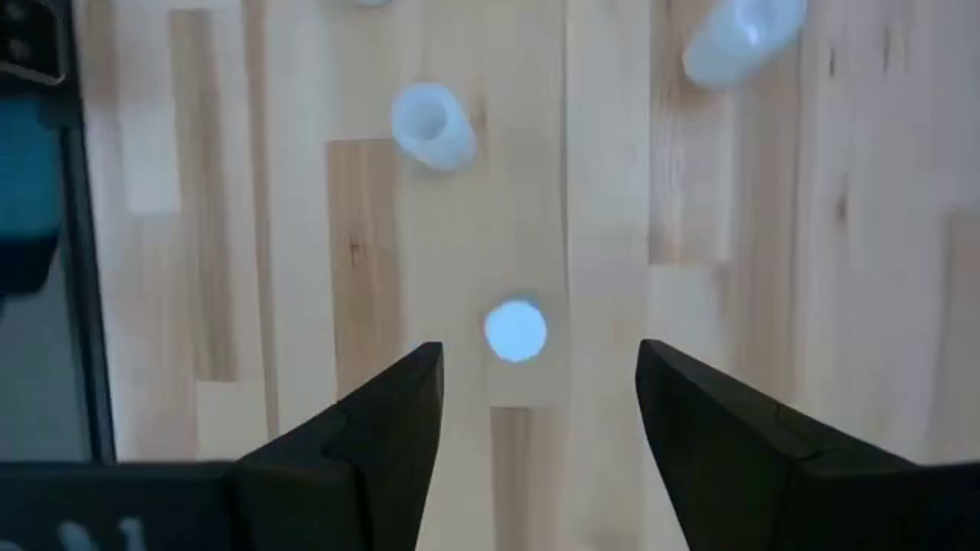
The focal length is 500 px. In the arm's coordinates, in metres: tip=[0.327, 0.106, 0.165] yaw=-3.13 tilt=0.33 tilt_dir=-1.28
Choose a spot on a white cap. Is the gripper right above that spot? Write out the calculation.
White cap: at (515, 326)
Where the gripper would land: (542, 311)
Gap right in the picture ≈ -0.011 m
Gap up in the picture ≈ -0.007 m
Picture right, in the arm's axes = (cos(yaw), sin(yaw)) = (cos(-3.13), sin(-3.13)) = (-1.000, -0.012)
Picture up, in the arm's axes = (-sin(yaw), cos(yaw)) = (0.012, -1.000)
Move = gap right × picture right + gap up × picture up = -0.011 × (-1.000, -0.012) + (-0.007) × (0.012, -1.000) = (0.011, 0.007) m
Goal = tip + move = (0.327, 0.106) + (0.011, 0.007) = (0.338, 0.113) m
Length of the move = √(0.011² + 0.007²) = 0.013 m
Lined up (within 0.02 m)? 0.013 < 0.02, so yes
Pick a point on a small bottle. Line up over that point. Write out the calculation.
Small bottle: at (431, 123)
Where the gripper would land: (542, 311)
Gap right in the picture ≈ -0.049 m
Gap up in the picture ≈ 0.082 m
Picture right, in the arm's axes = (cos(yaw), sin(yaw)) = (cos(-3.13), sin(-3.13)) = (-1.000, -0.012)
Picture up, in the arm's axes = (-sin(yaw), cos(yaw)) = (0.012, -1.000)
Move = gap right × picture right + gap up × picture up = -0.049 × (-1.000, -0.012) + 0.082 × (0.012, -1.000) = (0.050, -0.081) m
Goal = tip + move = (0.327, 0.106) + (0.050, -0.081) = (0.377, 0.025) m
Length of the move = √(0.050² + (-0.081)²) = 0.095 m
Lined up before the move (within 0.02 m)? 0.095 ≥ 0.02, so no
